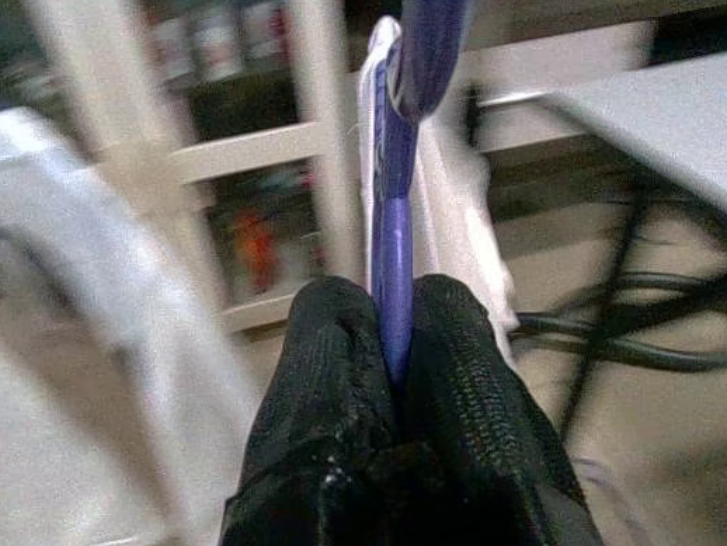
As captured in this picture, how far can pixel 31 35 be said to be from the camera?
81.9 centimetres

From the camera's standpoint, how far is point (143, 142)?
0.93m

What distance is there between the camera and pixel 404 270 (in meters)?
0.08

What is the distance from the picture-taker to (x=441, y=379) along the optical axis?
0.219 ft

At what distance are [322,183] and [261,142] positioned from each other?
5.69 inches

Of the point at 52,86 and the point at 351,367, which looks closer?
the point at 351,367

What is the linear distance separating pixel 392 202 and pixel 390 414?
0.097 ft

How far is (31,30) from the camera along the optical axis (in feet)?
2.67

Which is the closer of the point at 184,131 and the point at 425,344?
the point at 425,344

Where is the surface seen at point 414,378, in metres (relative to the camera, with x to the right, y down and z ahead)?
(0.006, 0.013, 0.071)

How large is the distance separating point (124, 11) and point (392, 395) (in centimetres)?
91.4

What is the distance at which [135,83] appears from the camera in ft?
2.86

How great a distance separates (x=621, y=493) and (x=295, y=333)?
1.03 metres

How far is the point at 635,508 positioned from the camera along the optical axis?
0.92 meters

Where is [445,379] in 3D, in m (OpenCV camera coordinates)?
(0.009, 0.012, 0.067)

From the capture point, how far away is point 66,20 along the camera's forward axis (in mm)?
804

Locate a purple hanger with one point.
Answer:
(418,82)
